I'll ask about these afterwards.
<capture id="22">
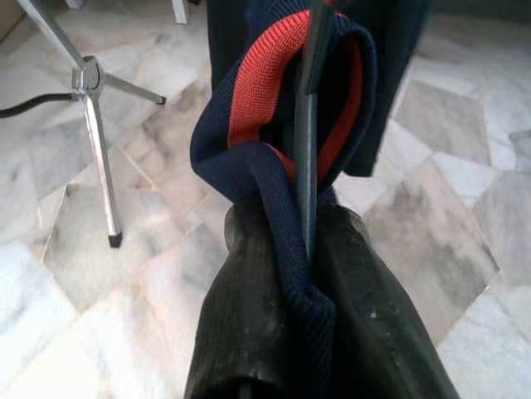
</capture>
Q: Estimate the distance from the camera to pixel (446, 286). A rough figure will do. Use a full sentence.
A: Pixel (446, 286) is at a depth of 77 centimeters.
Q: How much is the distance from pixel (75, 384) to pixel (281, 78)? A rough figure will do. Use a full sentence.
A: The distance separating pixel (75, 384) and pixel (281, 78) is roughly 79 centimeters.
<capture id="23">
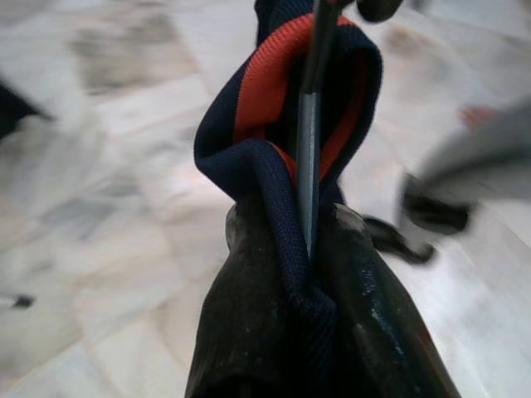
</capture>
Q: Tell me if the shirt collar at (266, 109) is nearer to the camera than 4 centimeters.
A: nope
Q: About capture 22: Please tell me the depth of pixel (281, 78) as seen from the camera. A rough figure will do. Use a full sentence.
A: Relative to the camera, pixel (281, 78) sits at a depth of 8 centimeters.
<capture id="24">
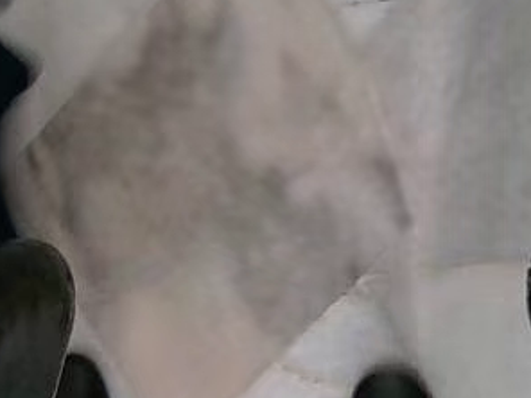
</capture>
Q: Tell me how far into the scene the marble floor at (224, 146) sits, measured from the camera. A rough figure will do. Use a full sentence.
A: The marble floor at (224, 146) is at a depth of 65 centimeters.
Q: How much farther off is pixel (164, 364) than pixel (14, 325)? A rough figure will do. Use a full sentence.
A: The difference in camera distance, pixel (164, 364) minus pixel (14, 325), is 57 centimeters.
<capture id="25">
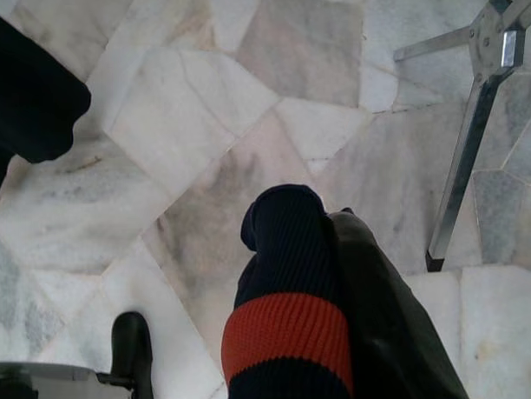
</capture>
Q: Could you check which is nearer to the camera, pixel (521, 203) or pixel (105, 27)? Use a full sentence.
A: For pixel (521, 203) versus pixel (105, 27), closer to the camera is pixel (521, 203).
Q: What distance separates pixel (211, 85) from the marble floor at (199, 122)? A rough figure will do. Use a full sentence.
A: From pixel (211, 85) to the marble floor at (199, 122) it is 9 centimeters.
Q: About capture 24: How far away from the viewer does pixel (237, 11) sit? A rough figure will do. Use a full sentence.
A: Along the camera's viewing axis, pixel (237, 11) is 65 centimeters out.
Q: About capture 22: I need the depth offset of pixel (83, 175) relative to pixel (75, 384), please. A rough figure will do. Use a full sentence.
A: Depth-wise, pixel (83, 175) exceeds pixel (75, 384) by 21 centimeters.
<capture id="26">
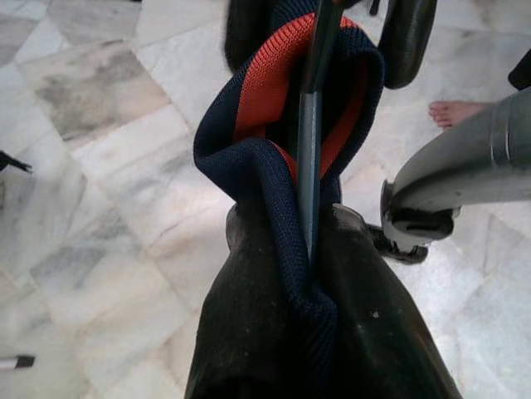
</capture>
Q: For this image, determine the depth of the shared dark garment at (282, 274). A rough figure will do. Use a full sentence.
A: Relative to the camera, the shared dark garment at (282, 274) sits at a depth of 6 centimeters.
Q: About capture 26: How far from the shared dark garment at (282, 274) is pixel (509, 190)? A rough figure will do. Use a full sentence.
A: Measured point to point, pixel (509, 190) and the shared dark garment at (282, 274) are 32 centimeters apart.
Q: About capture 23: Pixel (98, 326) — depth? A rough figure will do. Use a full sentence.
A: From where the picture was taken, pixel (98, 326) is about 77 centimeters away.
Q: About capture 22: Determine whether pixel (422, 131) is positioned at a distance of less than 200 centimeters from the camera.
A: yep
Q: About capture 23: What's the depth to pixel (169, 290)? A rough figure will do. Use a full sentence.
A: The camera is separated from pixel (169, 290) by 78 centimeters.
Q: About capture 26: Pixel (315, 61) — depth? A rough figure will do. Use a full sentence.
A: Along the camera's viewing axis, pixel (315, 61) is 7 centimeters out.
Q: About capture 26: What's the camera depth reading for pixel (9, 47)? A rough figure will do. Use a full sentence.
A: Seen from the camera, pixel (9, 47) lies at a depth of 104 centimeters.
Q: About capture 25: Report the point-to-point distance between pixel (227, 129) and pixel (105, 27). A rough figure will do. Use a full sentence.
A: The direct distance between pixel (227, 129) and pixel (105, 27) works out to 42 centimeters.
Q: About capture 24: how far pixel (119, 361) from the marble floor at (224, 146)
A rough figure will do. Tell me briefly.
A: Straight-line distance, pixel (119, 361) to the marble floor at (224, 146): 22 centimeters.
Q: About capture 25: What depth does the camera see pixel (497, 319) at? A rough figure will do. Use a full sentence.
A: Judging by eye, pixel (497, 319) is 60 centimeters from the camera.
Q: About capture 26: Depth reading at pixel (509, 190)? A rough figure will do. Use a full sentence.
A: Along the camera's viewing axis, pixel (509, 190) is 30 centimeters out.
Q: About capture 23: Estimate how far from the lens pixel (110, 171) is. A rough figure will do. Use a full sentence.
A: Pixel (110, 171) appears at a camera distance of 86 centimeters.
